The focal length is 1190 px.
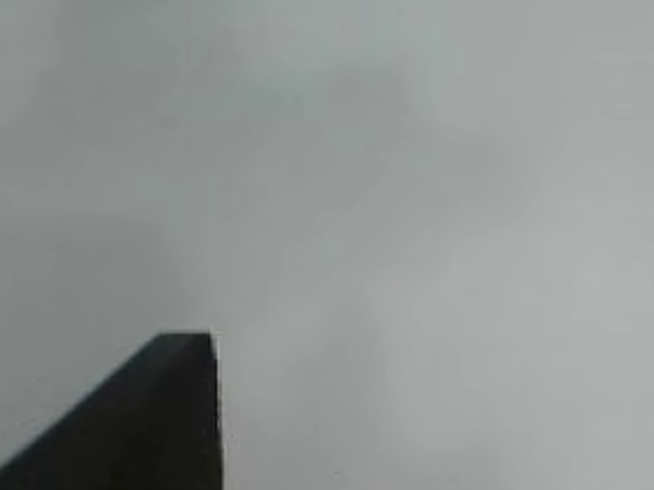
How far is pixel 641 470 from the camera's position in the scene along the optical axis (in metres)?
0.287

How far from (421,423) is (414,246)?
4.7cm

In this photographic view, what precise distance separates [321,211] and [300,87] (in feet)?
0.130

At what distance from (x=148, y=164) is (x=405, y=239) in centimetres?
7.3

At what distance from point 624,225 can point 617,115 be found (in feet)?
0.111

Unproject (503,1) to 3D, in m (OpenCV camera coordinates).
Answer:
(0.052, -0.072, 0.346)

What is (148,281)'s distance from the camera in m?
0.317

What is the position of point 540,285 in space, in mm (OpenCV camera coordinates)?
(55, 11, 308)

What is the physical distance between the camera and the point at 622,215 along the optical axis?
0.314m

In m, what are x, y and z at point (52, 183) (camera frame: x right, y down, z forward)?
(-0.072, -0.017, 0.332)

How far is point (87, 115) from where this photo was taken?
34.0 centimetres

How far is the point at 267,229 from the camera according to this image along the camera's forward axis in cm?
32.1

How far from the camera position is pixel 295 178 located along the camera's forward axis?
12.86 inches

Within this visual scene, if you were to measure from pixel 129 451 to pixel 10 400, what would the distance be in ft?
0.713

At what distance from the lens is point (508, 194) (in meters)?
0.319

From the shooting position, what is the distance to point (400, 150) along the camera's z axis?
0.327m

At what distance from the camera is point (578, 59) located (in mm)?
335

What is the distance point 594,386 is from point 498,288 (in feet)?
0.113
